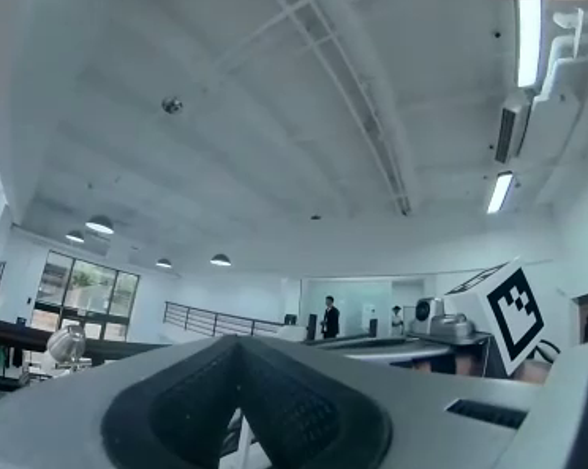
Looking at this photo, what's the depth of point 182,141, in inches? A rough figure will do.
141 inches
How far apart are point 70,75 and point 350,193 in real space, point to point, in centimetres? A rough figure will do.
534 centimetres
